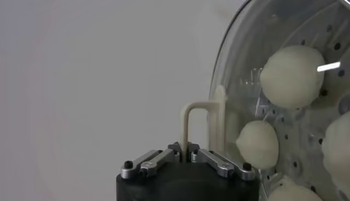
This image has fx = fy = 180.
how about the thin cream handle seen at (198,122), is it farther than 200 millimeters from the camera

Yes.

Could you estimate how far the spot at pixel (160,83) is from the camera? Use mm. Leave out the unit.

519

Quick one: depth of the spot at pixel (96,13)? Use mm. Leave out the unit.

497

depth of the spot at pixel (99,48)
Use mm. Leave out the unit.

494

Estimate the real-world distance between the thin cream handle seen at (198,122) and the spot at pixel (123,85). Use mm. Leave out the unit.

236

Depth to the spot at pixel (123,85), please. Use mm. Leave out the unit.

500

